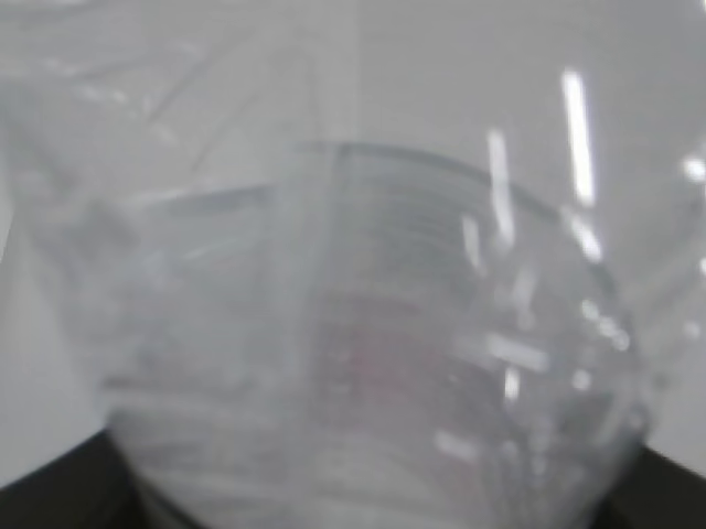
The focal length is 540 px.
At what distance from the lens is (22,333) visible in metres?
0.433

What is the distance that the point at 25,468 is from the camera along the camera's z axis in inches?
15.78

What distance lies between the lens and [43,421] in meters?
0.413

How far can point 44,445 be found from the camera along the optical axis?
407 millimetres

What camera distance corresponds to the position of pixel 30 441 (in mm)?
408

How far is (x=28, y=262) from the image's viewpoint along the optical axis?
43.9cm
